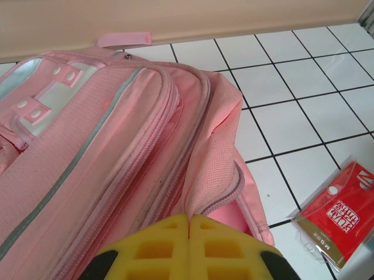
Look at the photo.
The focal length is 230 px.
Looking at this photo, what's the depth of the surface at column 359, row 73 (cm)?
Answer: about 49.4 cm
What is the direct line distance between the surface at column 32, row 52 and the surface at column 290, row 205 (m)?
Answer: about 0.540 m
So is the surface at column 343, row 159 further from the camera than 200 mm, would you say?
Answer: yes
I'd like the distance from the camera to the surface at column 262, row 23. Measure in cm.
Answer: about 55.1 cm
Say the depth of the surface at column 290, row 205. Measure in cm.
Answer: about 33.8 cm
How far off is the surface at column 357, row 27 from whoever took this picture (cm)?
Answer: about 58.1 cm
